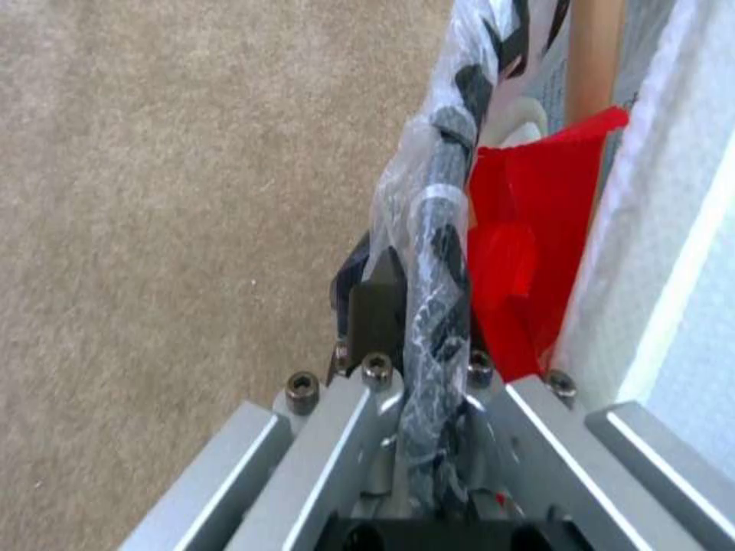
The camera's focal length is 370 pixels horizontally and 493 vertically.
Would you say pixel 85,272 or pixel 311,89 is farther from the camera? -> Pixel 311,89 is the more distant one.
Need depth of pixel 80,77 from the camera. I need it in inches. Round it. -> Estimated at 17 inches.
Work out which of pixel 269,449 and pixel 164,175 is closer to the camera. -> Pixel 269,449 sits closer.
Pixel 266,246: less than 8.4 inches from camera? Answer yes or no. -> No.
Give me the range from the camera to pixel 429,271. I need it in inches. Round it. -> 4 inches.
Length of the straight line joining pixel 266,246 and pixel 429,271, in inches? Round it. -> approx 14 inches
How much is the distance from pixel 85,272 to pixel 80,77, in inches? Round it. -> Looks like 7 inches.
